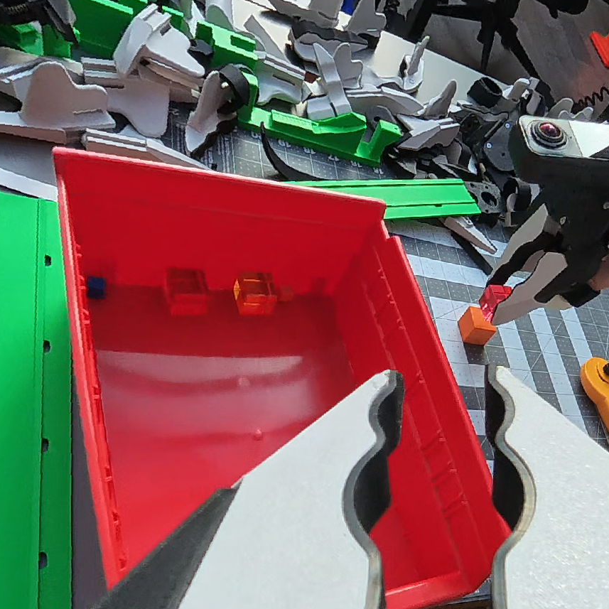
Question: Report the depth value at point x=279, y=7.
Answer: 784 mm.

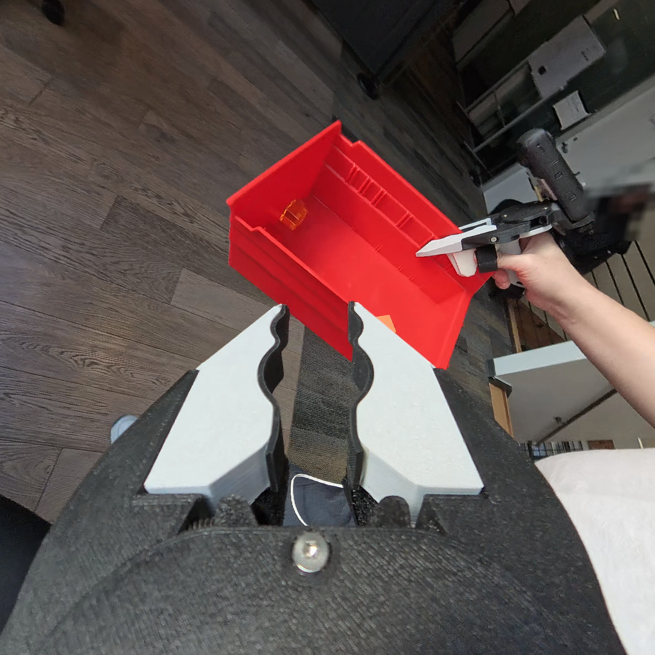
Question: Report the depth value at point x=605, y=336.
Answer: 364 mm.

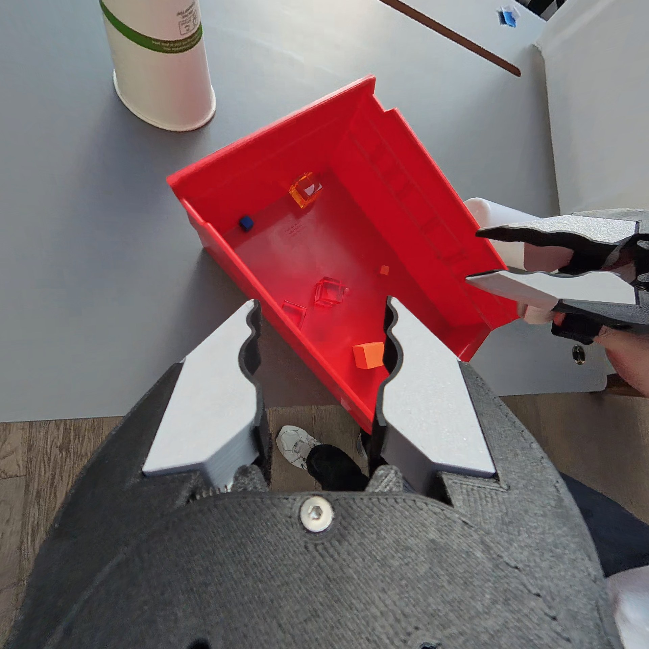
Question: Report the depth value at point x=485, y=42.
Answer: 485 mm.

